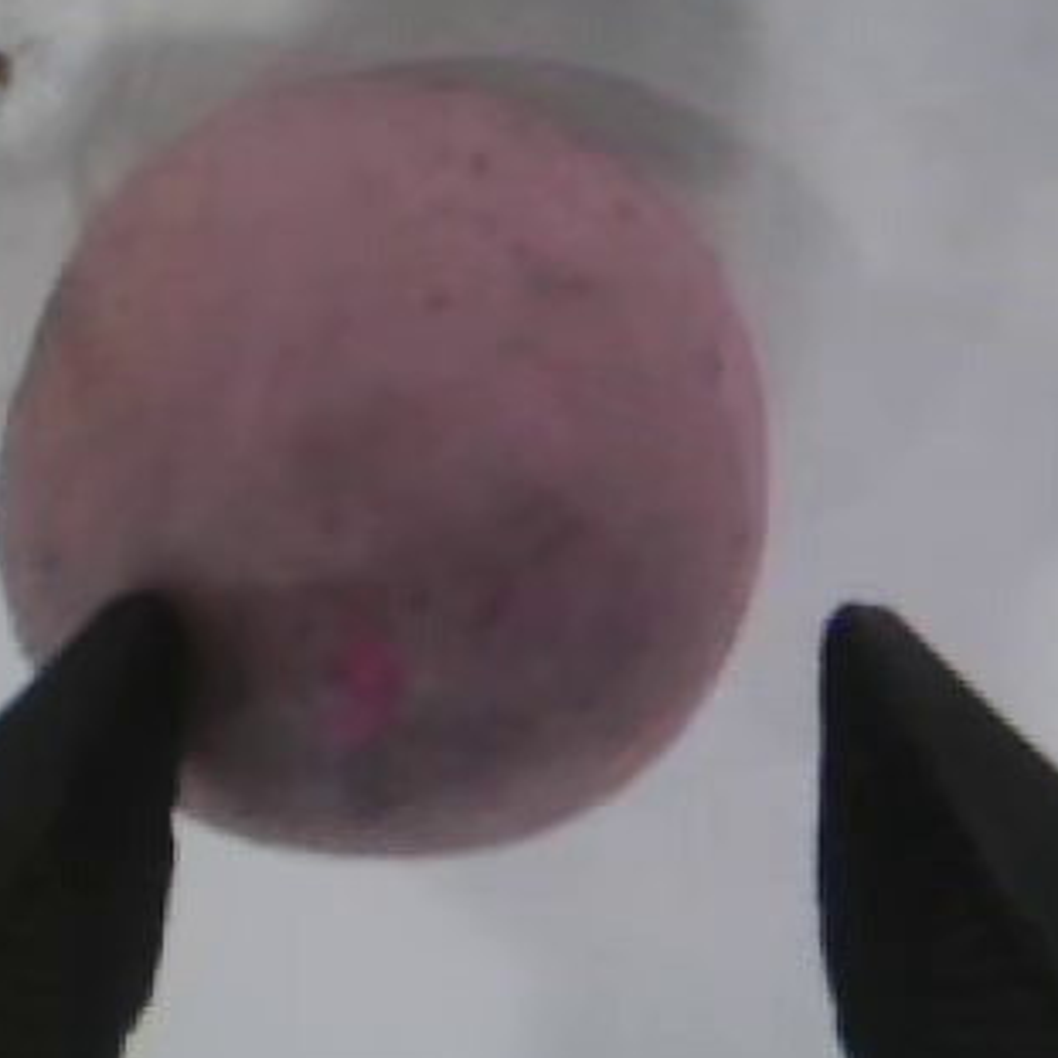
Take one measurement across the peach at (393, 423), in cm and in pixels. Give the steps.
True size ≈ 6.0 cm
Endpoints: (326, 851), (448, 82)
Apparent size = √((448 − 326)² + (851 − 82)²) = 779 px
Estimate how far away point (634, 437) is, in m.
0.123
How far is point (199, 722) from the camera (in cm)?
12.2
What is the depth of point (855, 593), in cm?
16.9
